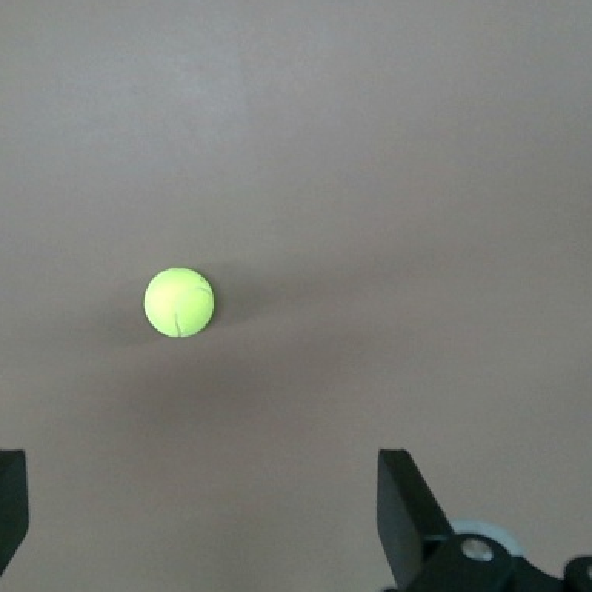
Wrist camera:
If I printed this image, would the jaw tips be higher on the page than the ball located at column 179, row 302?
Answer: No.
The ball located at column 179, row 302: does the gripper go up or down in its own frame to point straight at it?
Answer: It's down.
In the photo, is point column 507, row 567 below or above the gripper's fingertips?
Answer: In the photo, point column 507, row 567 is below the gripper's fingertips.
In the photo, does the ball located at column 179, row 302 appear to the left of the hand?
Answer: Yes.
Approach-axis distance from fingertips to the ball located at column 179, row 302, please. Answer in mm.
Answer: 382 millimetres in the pointing direction.
